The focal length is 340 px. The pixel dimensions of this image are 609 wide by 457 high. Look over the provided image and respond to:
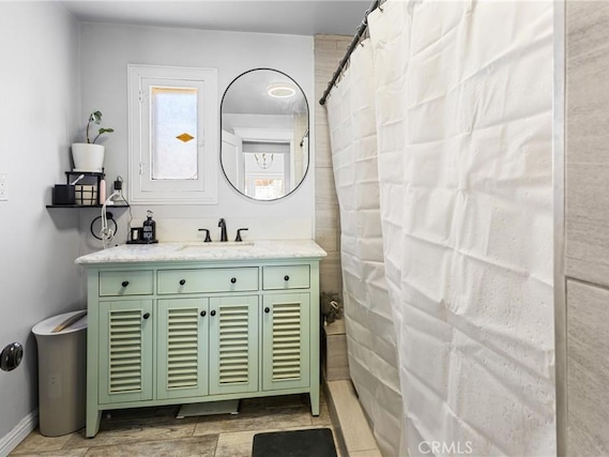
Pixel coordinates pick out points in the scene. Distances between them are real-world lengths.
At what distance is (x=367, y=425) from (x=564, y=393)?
149 centimetres

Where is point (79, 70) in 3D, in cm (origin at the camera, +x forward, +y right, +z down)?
(236, -156, -110)

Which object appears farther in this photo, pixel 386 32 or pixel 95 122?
pixel 95 122

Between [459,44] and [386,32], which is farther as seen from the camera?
[386,32]

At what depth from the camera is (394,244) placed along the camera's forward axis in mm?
1168

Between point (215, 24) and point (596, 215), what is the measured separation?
2.65m

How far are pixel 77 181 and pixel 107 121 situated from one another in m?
0.48

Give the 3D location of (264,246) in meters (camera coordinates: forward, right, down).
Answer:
(2.22, -0.26, 0.12)

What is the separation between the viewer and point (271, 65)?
2522mm

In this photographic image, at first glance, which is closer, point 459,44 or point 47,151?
point 459,44

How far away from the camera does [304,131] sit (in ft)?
8.34

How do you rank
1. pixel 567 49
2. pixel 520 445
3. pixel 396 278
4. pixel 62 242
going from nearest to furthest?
pixel 567 49, pixel 520 445, pixel 396 278, pixel 62 242

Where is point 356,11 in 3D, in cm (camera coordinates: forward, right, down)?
(222, 35, -144)

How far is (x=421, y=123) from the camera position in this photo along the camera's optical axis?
918mm

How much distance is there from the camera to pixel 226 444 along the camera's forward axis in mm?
1759

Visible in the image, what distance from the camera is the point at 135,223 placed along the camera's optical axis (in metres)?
2.42

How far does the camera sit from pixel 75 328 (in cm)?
190

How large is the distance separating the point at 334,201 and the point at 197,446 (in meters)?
1.75

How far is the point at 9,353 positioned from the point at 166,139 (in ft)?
6.75

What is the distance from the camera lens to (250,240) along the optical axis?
252 cm

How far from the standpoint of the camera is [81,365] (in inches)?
74.7

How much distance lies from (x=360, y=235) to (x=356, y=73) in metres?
0.75

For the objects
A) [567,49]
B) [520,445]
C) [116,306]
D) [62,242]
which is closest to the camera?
[567,49]
